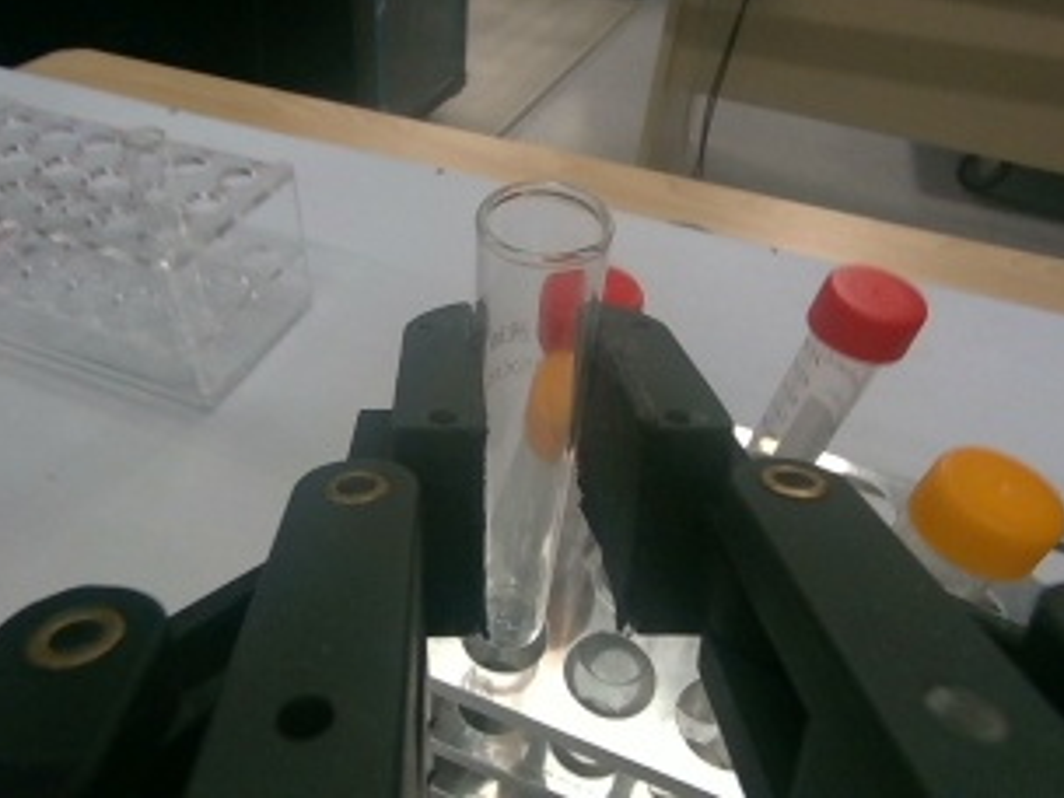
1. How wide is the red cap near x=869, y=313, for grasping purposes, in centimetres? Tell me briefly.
I'd say 1.9 cm.
